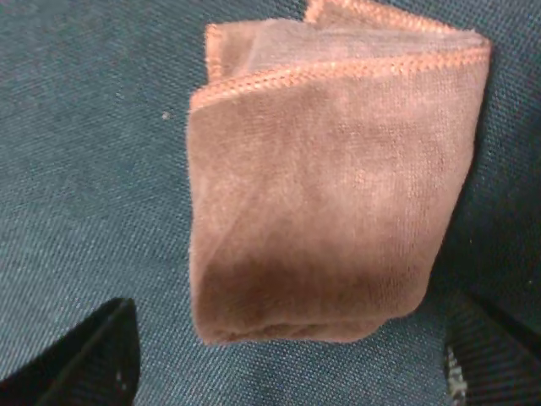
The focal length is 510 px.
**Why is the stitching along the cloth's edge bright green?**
It isn't green; the stitching is orange.

**Need depth of the spot at (232, 271) from the camera. (in cm) Just the number.**
15.1

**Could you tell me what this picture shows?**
A folded, soft-looking brownish-pink cloth with orange stitched edges lies on a dark blue-green woven fabric surface, with blurry dark gripper tips at the bottom corners.

**Less than 30 centimetres from the camera: is that where the spot at (278, 64) is? (yes/no)**
yes

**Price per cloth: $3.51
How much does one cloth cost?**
$3.51

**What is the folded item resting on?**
A dark woven fabric surface.

**Tell me the distance from the viewpoint to the rag at (330, 186). (in cm) Just the number.**
15.6

